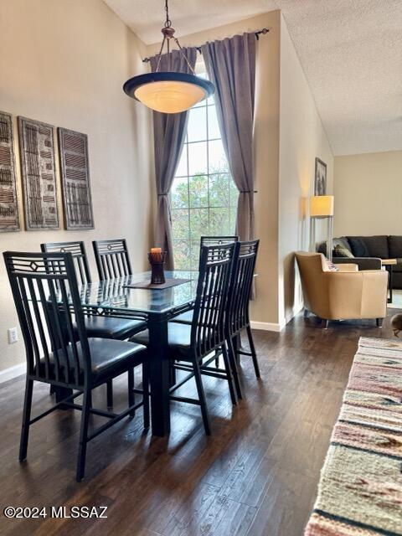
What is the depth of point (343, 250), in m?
5.836
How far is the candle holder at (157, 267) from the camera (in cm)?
272.1
